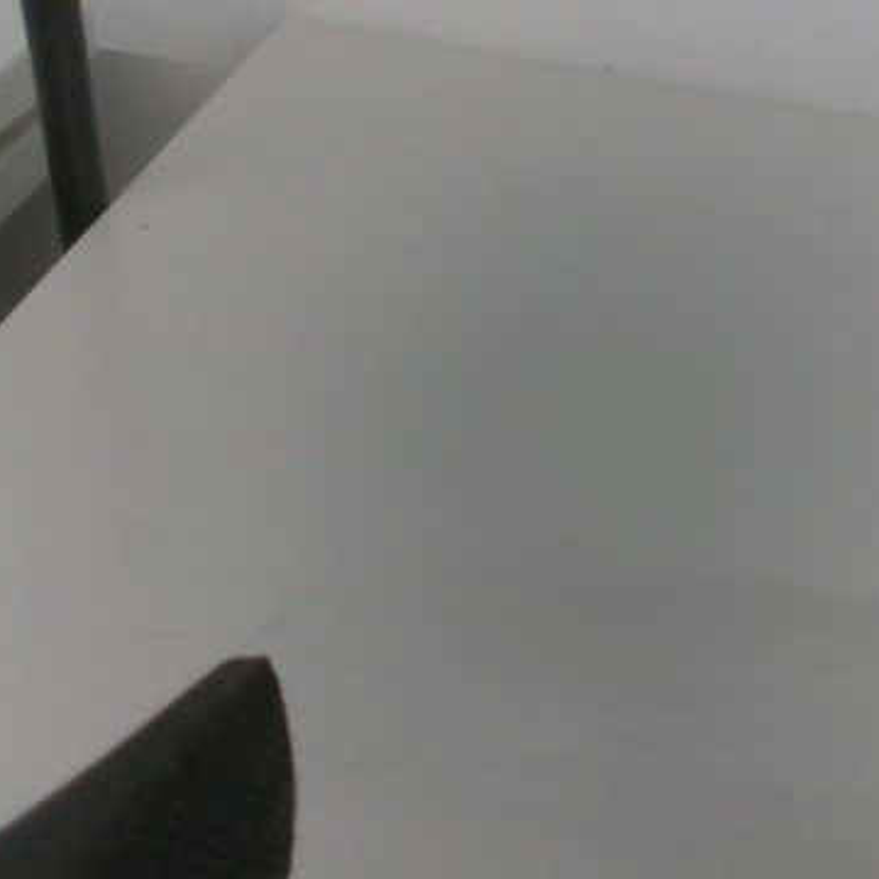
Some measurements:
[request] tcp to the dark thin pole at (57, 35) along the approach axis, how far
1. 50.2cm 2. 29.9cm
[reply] 2
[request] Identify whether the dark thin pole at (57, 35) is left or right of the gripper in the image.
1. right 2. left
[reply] 2
